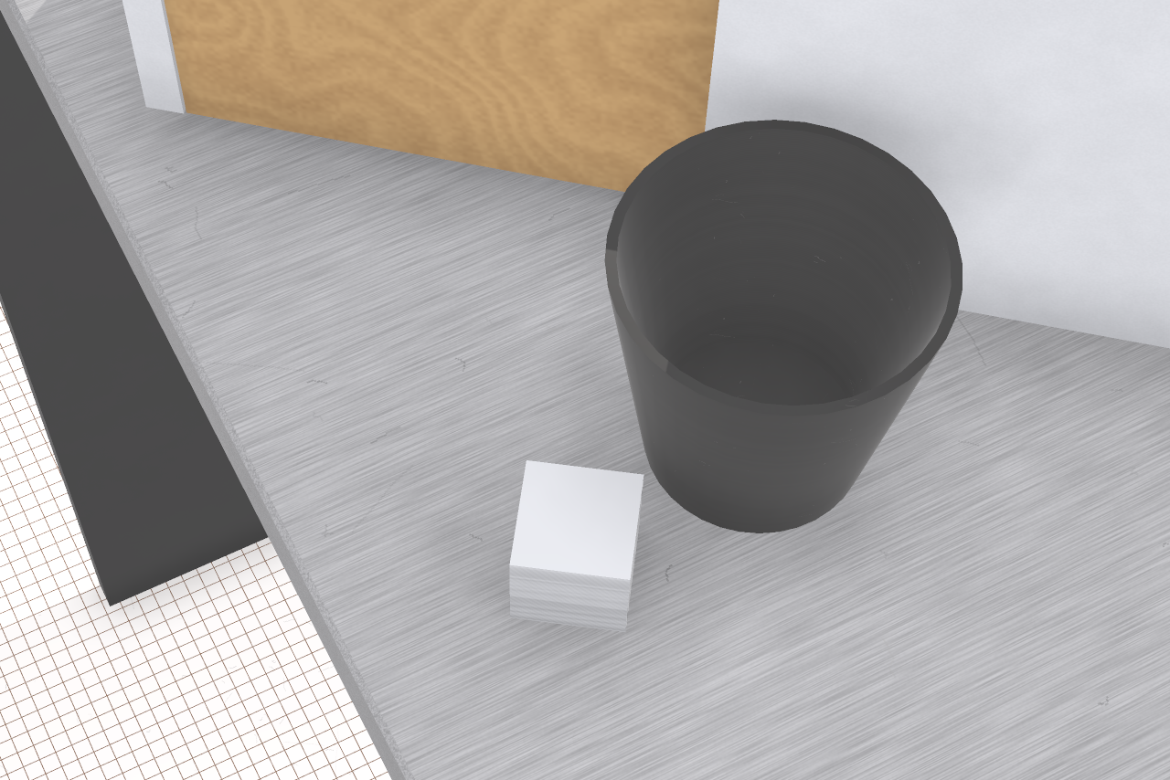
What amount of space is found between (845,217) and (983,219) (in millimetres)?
46

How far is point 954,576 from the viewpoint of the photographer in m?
0.638

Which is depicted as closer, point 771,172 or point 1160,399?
point 771,172

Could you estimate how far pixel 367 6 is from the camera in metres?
0.644

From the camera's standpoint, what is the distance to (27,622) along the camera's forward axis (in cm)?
165.5

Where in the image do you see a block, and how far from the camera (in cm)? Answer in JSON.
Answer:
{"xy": [575, 545], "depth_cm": 60.4}

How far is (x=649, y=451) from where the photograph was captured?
63.9cm

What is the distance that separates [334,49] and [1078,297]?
22.8 cm

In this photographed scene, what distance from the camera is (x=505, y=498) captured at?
0.647 m

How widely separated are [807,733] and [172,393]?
931mm

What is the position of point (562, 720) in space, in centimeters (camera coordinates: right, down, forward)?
(-0.6, 8.8, 61.3)

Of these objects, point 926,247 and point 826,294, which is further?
point 826,294

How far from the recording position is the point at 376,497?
0.646 metres

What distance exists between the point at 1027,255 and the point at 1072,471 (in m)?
0.063

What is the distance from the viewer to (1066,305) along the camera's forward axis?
671 mm

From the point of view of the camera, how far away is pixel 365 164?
2.319 ft

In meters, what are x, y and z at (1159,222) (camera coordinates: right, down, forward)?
(0.158, -0.046, 0.630)

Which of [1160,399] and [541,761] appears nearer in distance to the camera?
[541,761]
